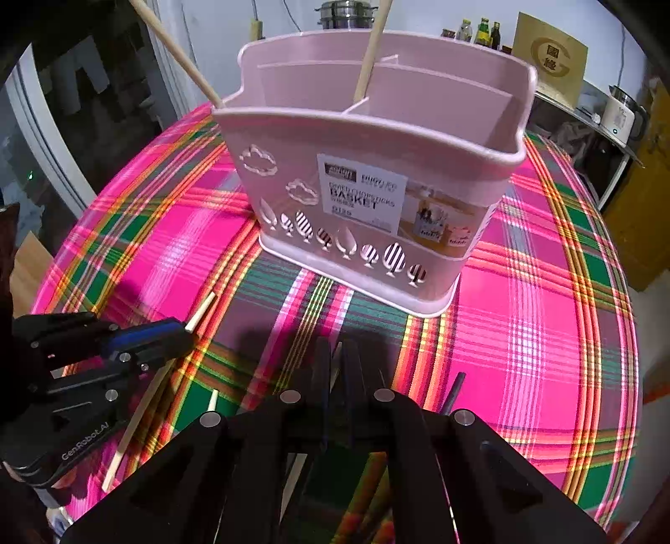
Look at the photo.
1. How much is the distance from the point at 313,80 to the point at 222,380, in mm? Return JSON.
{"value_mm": 177}
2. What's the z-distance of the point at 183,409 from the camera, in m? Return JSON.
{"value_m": 0.126}
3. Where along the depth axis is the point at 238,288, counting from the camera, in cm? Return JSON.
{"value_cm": 16.8}
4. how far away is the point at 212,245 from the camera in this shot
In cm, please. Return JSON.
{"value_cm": 19.2}
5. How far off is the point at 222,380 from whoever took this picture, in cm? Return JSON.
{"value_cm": 13.6}
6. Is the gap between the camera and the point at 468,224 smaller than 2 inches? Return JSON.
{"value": false}
